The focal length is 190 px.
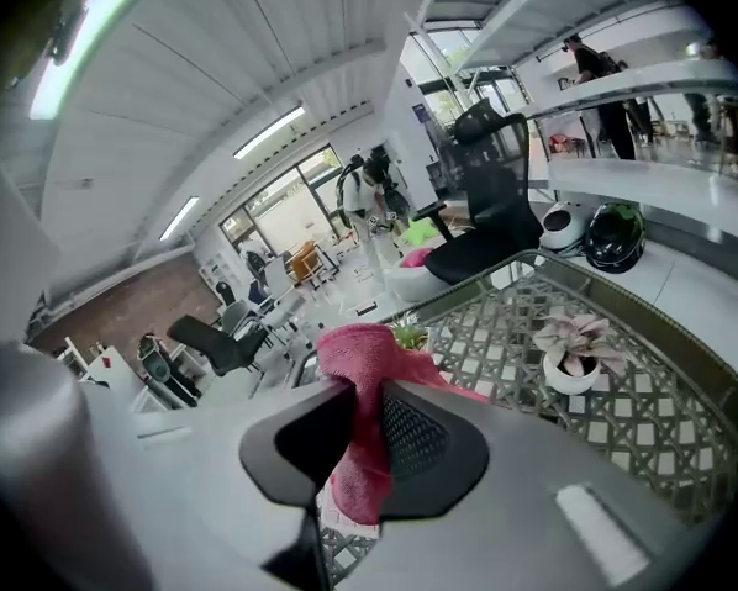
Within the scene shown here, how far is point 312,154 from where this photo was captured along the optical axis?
11.698 feet

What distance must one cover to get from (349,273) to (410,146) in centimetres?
308.5

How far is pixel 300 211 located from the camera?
3994mm

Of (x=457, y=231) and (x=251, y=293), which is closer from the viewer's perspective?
(x=457, y=231)

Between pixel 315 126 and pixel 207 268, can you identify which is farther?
pixel 207 268

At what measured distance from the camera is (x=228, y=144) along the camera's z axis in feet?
6.575

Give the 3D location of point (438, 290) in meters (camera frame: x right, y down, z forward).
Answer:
(0.543, -0.037, 1.395)

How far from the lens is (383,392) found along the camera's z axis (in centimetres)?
9.5

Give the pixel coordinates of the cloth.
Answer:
(357,349)

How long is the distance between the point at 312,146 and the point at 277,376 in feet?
14.760

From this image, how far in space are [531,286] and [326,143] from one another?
4.794 metres

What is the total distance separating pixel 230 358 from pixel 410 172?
4.318 meters

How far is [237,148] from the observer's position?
2.238 meters

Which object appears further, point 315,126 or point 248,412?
point 315,126

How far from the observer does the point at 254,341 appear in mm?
1442

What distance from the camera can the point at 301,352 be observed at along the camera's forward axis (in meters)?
1.796

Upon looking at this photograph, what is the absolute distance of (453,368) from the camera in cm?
25.7

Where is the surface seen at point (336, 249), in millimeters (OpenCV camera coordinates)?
(-772, -1076, 4258)
